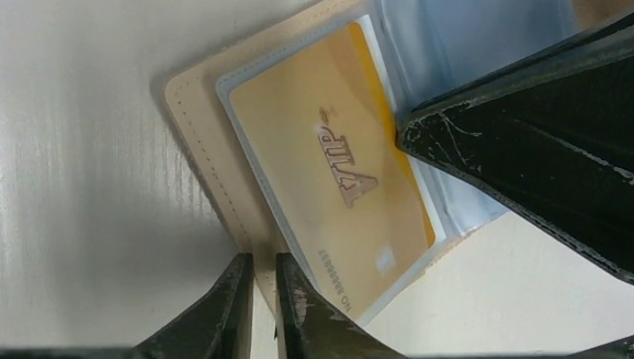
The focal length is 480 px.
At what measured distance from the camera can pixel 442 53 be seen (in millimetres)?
166

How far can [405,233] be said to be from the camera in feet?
0.548

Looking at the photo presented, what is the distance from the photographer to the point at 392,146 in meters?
0.161

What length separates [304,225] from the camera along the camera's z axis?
14.8cm

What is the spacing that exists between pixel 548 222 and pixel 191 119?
10.4 cm

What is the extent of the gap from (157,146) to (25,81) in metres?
0.036

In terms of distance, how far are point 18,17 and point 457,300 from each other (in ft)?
0.593

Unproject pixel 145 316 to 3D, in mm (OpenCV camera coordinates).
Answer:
(-51, 40, 133)

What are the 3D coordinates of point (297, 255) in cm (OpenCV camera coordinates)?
(-0.6, 2.4, 14.9)

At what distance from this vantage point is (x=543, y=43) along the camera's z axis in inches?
7.22

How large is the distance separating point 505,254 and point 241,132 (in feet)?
0.436

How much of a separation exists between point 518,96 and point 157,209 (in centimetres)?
10.5

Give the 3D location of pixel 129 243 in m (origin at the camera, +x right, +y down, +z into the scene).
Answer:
(-0.053, 0.018, 0.129)

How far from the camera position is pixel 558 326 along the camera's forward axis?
9.30 inches

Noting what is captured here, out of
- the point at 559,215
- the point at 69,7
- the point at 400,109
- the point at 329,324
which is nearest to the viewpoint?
the point at 329,324

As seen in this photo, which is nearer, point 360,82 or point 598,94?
point 598,94

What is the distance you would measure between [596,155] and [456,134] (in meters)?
0.036

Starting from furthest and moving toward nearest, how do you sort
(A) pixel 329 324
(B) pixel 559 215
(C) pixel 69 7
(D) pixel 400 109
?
(D) pixel 400 109
(B) pixel 559 215
(C) pixel 69 7
(A) pixel 329 324

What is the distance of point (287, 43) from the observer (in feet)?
0.465

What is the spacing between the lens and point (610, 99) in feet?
0.406

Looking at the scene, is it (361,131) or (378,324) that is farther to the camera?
(378,324)

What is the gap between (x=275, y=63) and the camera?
0.139m
